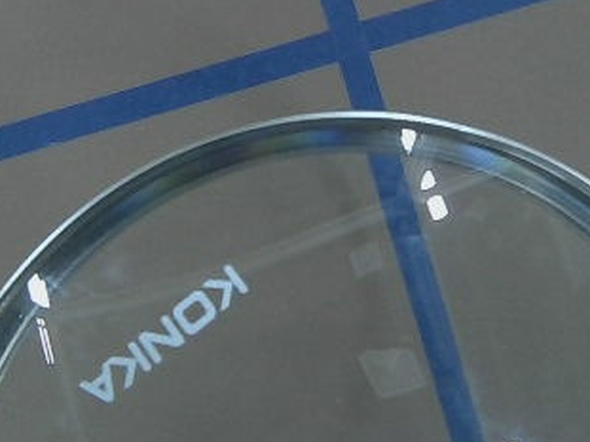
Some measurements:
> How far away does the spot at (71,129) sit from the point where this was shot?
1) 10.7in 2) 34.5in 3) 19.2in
1
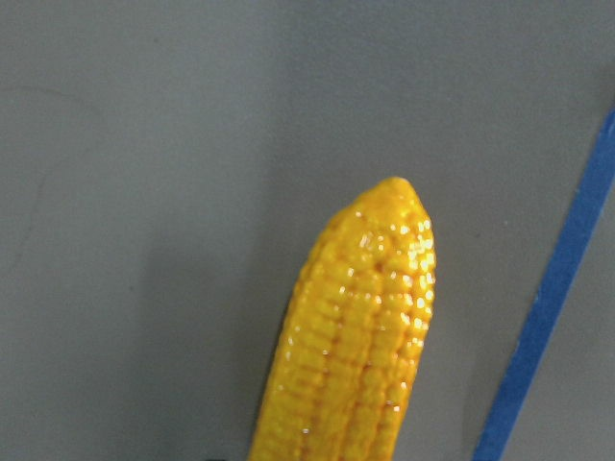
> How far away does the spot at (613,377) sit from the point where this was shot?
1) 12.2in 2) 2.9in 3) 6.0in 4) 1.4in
3
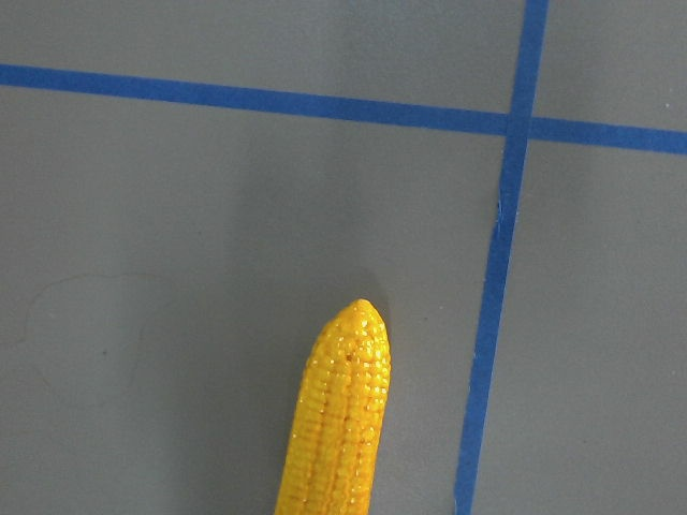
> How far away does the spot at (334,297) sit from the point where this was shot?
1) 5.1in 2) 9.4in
2
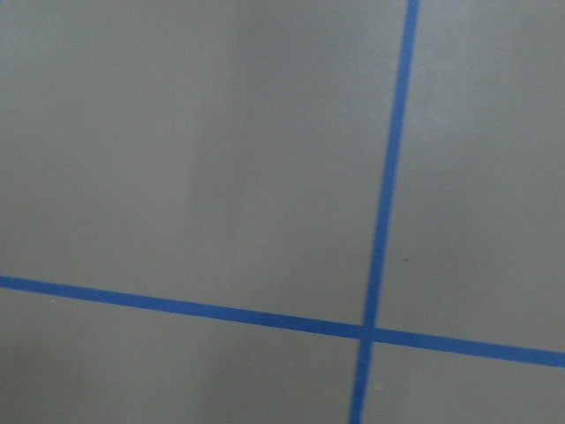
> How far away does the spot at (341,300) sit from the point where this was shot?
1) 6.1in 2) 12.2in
2
